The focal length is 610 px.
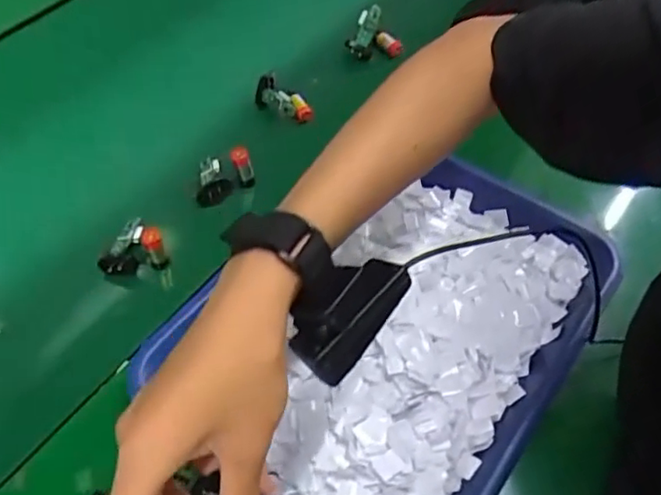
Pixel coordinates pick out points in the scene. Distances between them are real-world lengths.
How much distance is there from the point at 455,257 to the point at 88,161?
0.822 meters

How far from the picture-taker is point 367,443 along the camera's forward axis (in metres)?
0.421

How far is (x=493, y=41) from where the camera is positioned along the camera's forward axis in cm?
37.6

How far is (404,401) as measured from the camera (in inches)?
17.20

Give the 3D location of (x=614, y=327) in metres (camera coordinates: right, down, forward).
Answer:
(0.231, 0.065, 0.499)

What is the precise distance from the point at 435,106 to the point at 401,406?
21.0 cm

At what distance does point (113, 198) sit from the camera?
1.195m

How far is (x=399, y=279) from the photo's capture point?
32.4 cm

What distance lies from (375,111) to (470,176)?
0.690 ft

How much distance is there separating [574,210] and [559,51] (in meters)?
0.190

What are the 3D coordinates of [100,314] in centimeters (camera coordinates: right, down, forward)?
(-40.7, 11.8, 108.6)

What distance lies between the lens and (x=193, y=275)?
124.2cm

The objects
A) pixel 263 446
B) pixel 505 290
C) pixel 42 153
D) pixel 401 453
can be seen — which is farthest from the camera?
pixel 42 153

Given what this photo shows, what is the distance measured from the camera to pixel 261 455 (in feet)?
0.944

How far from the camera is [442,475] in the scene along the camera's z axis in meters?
0.400

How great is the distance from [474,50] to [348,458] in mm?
275

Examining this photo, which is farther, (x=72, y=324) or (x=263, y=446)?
(x=72, y=324)

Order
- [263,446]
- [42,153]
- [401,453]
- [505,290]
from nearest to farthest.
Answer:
[263,446]
[401,453]
[505,290]
[42,153]

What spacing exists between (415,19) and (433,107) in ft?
1.844

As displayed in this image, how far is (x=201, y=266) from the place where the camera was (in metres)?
1.248

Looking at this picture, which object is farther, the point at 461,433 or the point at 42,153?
the point at 42,153

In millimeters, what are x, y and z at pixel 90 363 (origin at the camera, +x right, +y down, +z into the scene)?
(-447, 215, 1139)

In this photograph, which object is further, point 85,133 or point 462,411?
point 85,133
